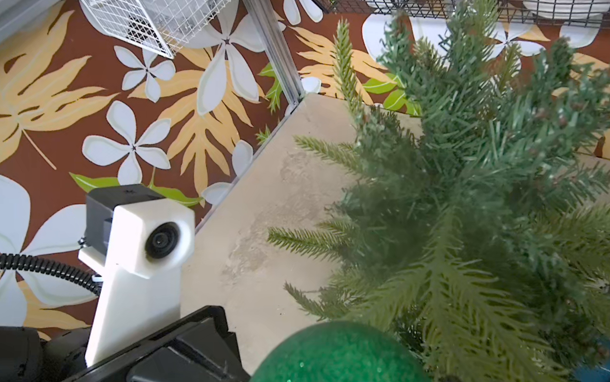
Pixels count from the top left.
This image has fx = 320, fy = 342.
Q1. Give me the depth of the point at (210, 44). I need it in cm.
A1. 68

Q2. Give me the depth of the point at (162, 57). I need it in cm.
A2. 61

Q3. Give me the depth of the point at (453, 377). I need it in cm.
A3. 9

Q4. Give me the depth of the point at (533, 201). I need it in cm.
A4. 19

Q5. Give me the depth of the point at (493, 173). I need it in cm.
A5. 16

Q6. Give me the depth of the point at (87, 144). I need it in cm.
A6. 56

